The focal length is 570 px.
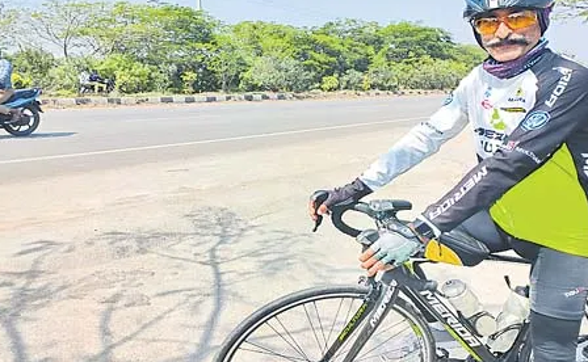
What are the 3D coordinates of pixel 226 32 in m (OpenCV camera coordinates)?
(-3.82, -8.45, 32.75)

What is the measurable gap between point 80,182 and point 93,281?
3.19 metres

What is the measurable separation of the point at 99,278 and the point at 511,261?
275cm

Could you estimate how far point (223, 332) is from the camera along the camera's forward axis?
3136 millimetres

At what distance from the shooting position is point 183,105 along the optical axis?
71.9ft

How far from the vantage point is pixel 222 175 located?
290 inches

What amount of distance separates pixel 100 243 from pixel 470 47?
67.5m

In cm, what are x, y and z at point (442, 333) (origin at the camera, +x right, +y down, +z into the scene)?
(57, 58, 216)

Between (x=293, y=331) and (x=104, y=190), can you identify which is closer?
(x=293, y=331)

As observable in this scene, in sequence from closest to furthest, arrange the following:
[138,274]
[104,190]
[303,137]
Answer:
1. [138,274]
2. [104,190]
3. [303,137]

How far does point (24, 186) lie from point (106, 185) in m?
0.88

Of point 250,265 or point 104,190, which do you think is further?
point 104,190

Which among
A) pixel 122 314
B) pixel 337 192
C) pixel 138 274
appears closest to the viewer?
pixel 337 192

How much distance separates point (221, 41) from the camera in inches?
1206

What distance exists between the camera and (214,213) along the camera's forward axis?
5.50m

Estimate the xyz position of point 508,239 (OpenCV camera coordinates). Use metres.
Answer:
(0.78, 0.21, 2.07)

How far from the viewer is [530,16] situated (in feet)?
6.19

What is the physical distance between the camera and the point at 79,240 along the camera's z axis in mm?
4593

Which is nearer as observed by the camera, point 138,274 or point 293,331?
point 293,331

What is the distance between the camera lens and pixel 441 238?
79.6 inches

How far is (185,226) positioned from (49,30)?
24429 mm

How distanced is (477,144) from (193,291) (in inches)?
86.4

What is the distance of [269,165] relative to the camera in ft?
26.7
